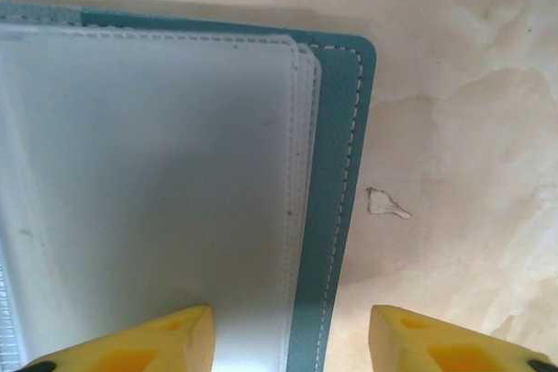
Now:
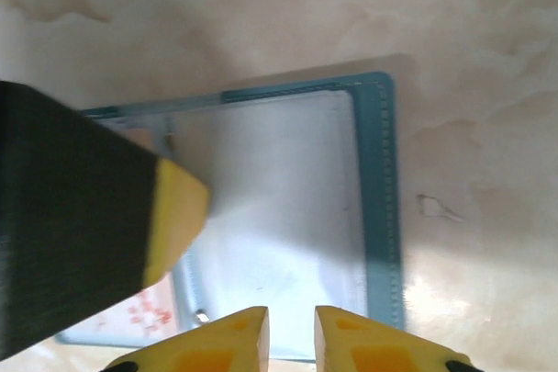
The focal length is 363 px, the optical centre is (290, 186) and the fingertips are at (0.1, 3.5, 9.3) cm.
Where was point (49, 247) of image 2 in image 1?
out of view
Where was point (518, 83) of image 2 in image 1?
[485, 55]
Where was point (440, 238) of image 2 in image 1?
[384, 239]
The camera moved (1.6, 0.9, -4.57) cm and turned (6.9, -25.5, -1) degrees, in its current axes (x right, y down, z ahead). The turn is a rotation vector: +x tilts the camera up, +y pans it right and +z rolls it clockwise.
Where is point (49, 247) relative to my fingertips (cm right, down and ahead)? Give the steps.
In image 1: out of view, so can't triangulate
Depth by eye ~ 7.7 cm
Right of the camera = (x - centre x) * depth / focal length = (49 - 290) * 7.7 / 363 = -5.1 cm
Down from the camera = (y - centre y) * depth / focal length = (247 - 186) * 7.7 / 363 = 1.3 cm
From the fingertips = (right, down, depth) - fingertips = (-5.1, 1.3, 7.7) - (0.1, 3.5, 9.3) = (-5.2, -2.2, -1.6) cm
Would closing now pinch that exact spot? no
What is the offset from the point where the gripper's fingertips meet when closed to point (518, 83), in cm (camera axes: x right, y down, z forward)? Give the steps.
In image 1: (485, 55)
Lens distortion: small
With the camera's turn undone = (485, 55) rotated by (-6.9, 25.5, 1) degrees = (768, 61)
Shift in x = 768 - 518 = 250 px
Pixels from centre = 768 - 290 = 478 px
Depth = (focal length * move right - pixels from centre * move ahead) / shift = (363 * 1.6 - 478 * (-4.57)) / 250 = (580.8 - (-2184.46)) / 250 = 2765.26 / 250 = 11.1 cm
Right of the camera = (x - centre x) * depth / focal length = (518 - 290) * 11.1 / 363 = 7.0 cm
Down from the camera = (y - centre y) * depth / focal length = (83 - 186) * 11.1 / 363 = -3.1 cm
From the fingertips = (right, down, depth) - fingertips = (7.0, -3.1, 11.1) - (0.1, 3.5, 9.3) = (6.9, -6.6, 1.8) cm
Would closing now pinch that exact spot? no
